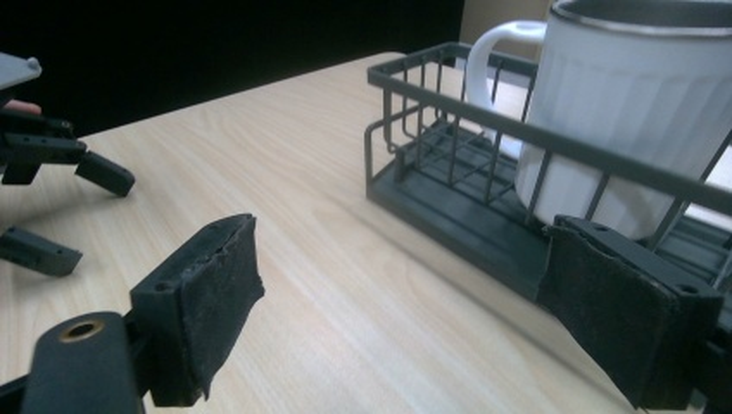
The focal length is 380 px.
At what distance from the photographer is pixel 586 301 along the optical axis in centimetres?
8.2

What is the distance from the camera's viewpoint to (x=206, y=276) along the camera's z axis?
7.1 centimetres

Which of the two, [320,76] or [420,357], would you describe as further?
[320,76]

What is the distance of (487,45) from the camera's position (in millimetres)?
206

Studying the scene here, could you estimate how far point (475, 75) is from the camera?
21.8 centimetres

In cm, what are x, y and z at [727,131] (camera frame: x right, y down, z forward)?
(14.9, -3.1, 15.4)

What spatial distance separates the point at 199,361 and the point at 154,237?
24.5cm

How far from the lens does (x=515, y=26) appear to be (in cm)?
19.2

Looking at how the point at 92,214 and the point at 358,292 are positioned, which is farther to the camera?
the point at 92,214

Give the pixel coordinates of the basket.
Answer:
[432,85]

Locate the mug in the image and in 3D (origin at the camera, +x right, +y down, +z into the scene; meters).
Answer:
(631, 111), at (0.106, -0.038, 0.149)

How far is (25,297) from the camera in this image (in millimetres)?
234

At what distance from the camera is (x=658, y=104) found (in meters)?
0.143

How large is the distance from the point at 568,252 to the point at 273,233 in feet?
0.731

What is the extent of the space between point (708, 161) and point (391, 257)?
17.1cm

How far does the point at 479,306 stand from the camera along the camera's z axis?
0.730 feet

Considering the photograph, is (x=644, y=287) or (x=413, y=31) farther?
(x=413, y=31)

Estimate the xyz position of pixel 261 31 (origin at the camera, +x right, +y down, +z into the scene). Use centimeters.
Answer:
(-27.6, -46.6, 99.4)

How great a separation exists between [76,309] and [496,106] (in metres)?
0.441
